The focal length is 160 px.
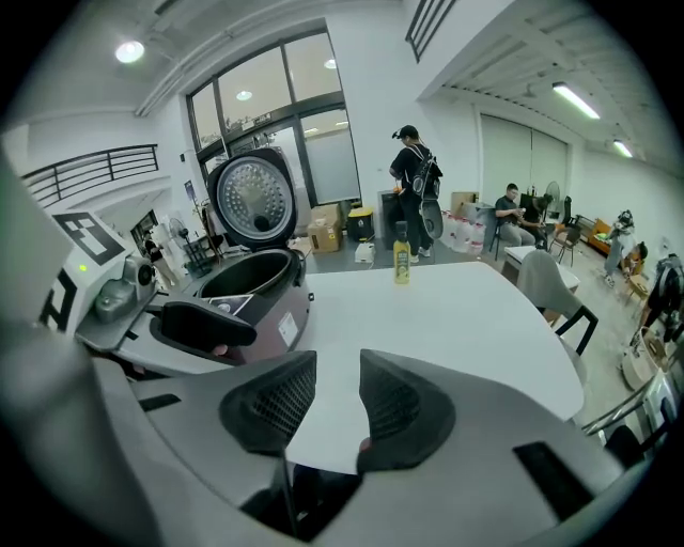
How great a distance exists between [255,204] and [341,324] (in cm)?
40.8

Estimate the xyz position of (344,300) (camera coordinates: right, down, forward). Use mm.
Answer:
(18, 96, 510)

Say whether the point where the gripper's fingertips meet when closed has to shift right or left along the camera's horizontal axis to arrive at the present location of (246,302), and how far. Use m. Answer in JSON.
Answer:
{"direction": "left", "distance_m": 0.124}

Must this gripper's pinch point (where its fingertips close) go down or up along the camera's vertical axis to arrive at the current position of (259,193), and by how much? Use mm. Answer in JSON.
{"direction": "up", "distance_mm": 259}

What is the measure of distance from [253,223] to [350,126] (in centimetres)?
293.6

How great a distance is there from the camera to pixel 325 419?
0.742 feet

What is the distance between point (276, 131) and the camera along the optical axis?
242.0 cm

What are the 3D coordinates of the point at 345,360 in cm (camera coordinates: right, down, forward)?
(1.5, 19.6, 32.5)

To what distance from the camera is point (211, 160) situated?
8.874ft

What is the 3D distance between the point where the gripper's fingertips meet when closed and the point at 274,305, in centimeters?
18.0

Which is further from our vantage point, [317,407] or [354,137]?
[354,137]

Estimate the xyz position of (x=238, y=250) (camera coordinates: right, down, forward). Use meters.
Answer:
(-2.380, -0.478, 3.476)

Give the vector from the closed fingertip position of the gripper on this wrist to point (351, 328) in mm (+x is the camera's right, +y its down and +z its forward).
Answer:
(39, 99, 303)

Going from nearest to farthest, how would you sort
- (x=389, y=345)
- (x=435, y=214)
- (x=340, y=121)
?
(x=389, y=345)
(x=435, y=214)
(x=340, y=121)

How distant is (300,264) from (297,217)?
0.135 metres

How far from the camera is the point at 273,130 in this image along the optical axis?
2407 mm

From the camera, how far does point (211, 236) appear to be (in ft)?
9.558

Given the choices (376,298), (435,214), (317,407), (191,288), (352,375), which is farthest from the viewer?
(191,288)

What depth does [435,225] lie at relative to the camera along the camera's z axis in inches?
62.40

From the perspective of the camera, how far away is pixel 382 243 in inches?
104.83

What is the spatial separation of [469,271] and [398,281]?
28.6 centimetres

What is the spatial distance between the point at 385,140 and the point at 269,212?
9.423 feet

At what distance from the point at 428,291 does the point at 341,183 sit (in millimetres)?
3004

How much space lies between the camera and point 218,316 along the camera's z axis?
0.139m

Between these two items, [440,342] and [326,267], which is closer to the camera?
[440,342]

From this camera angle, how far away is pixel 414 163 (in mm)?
1367

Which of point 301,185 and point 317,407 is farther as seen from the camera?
point 301,185
